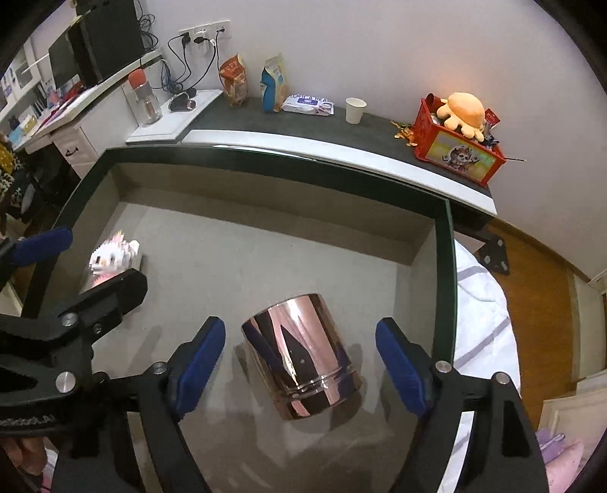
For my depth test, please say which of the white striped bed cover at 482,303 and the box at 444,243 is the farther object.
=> white striped bed cover
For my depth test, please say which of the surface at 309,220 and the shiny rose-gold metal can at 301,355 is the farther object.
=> surface at 309,220
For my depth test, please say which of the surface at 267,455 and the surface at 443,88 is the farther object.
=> surface at 443,88
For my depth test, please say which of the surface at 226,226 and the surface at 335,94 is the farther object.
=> surface at 335,94
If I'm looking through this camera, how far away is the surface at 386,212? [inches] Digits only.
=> 5.6
